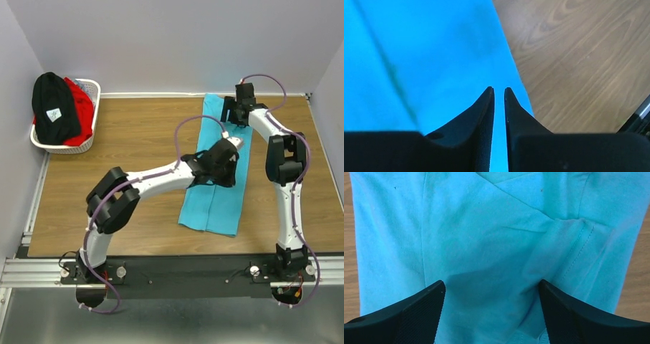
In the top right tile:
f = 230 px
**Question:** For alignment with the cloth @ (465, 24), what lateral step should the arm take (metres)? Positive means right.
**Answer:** -0.032

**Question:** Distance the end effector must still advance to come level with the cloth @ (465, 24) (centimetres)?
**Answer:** 8.0

